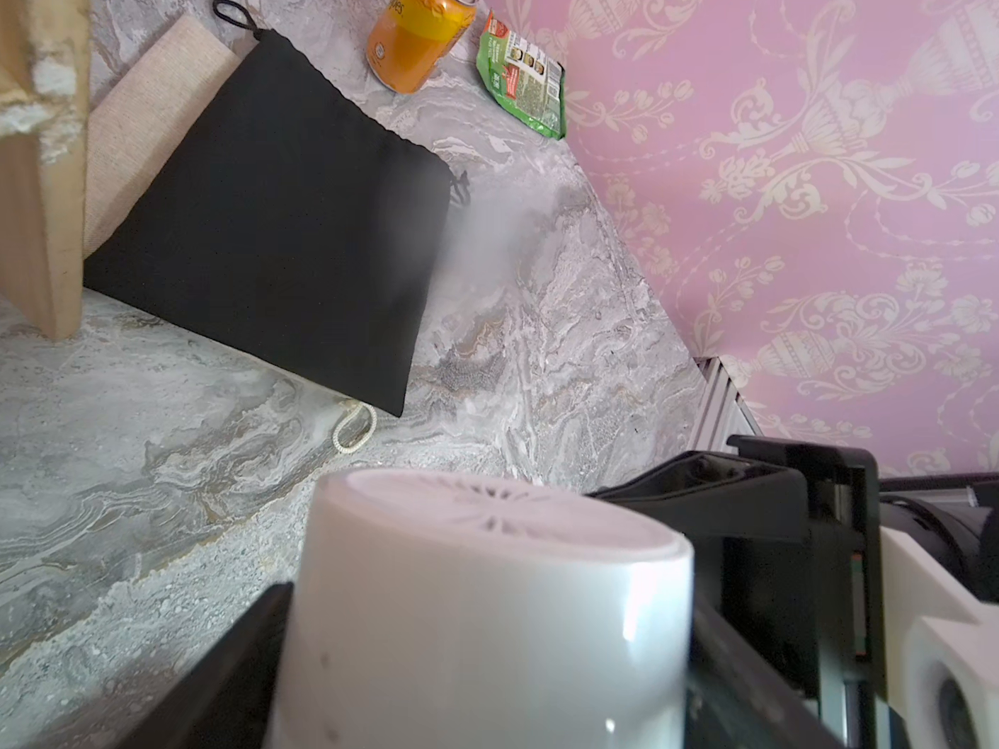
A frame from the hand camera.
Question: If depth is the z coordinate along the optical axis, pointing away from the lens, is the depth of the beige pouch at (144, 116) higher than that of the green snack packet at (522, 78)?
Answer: No

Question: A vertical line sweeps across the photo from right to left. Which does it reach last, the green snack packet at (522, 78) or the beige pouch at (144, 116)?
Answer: The beige pouch

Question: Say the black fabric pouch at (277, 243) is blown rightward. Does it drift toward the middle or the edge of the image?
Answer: The middle

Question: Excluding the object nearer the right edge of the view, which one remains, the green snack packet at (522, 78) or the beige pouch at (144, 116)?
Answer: The beige pouch

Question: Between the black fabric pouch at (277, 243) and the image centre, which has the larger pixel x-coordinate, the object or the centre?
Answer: The centre

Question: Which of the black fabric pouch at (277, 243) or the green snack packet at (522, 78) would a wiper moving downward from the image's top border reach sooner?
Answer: The green snack packet

